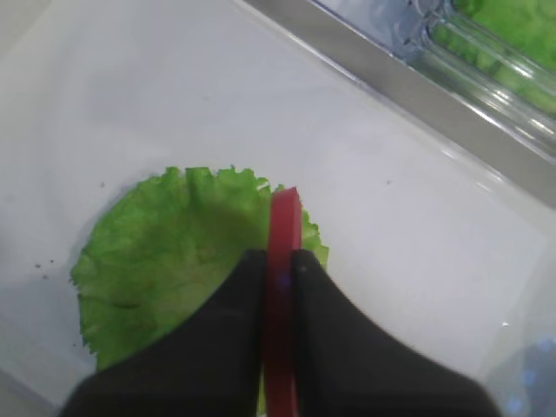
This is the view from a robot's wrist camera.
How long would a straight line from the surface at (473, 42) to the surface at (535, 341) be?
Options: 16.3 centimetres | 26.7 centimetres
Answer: 16.3 centimetres
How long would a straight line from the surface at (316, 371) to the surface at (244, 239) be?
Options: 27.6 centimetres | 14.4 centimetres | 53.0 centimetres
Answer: 14.4 centimetres
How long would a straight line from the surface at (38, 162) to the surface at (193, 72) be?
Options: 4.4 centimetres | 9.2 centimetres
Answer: 9.2 centimetres
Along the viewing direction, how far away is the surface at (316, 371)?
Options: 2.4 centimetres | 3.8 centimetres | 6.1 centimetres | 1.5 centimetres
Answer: 6.1 centimetres
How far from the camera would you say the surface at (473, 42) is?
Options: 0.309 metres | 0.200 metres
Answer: 0.200 metres
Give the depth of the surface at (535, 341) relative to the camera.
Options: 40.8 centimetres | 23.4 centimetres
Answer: 23.4 centimetres
